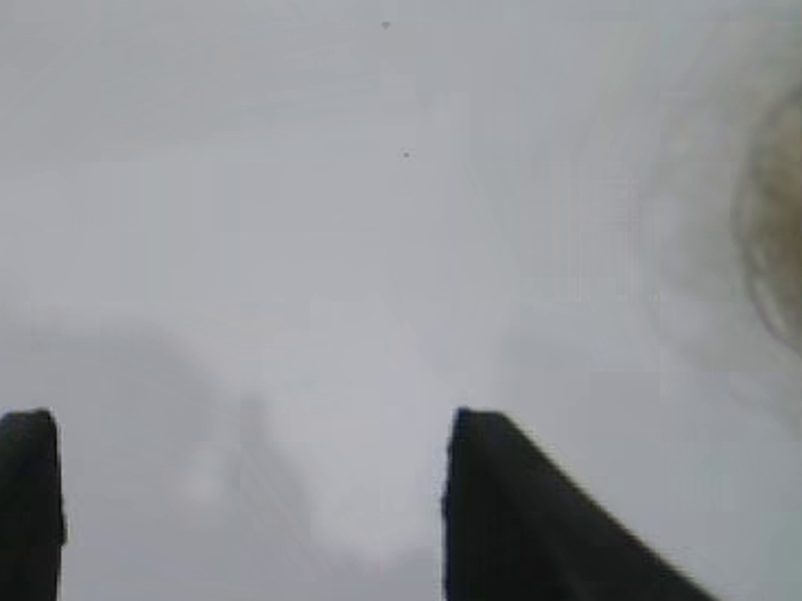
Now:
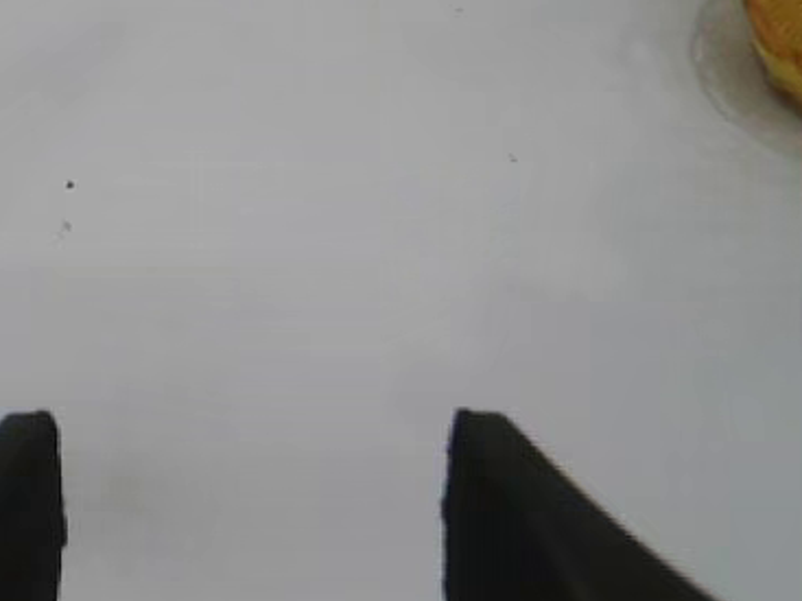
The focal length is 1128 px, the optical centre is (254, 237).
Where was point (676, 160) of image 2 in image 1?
[707, 418]
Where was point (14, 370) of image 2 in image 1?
out of view
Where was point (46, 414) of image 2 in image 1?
on the gripper
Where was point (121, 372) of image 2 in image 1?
out of view
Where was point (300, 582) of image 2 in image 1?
out of view
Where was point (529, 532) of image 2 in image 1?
on the gripper
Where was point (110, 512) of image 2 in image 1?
out of view
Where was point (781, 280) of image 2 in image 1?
out of view
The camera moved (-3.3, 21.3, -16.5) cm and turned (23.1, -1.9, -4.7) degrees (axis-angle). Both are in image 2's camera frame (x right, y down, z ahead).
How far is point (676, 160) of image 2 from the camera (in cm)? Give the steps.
Match in image 1: (707, 418)
Lens distortion: small
With the camera's turn undone = (707, 418) rotated by (-23.1, 1.9, 4.7) degrees = (796, 1004)
Parallax in y = 1004 - 160 = 844 px
Pixels from centre = 1004 - 237 = 767 px
Depth = (focal length × move down - pixels from centre × move ahead) / parallax = (1128 × 21.3 - 767 × (-16.5)) / 844 = (24026.4 - (-12655.5)) / 844 = 36681.9 / 844 = 43.5 cm
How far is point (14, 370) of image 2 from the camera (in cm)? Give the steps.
Match in image 1: out of view, so can't triangulate
Depth by eye ≈ 38.8 cm
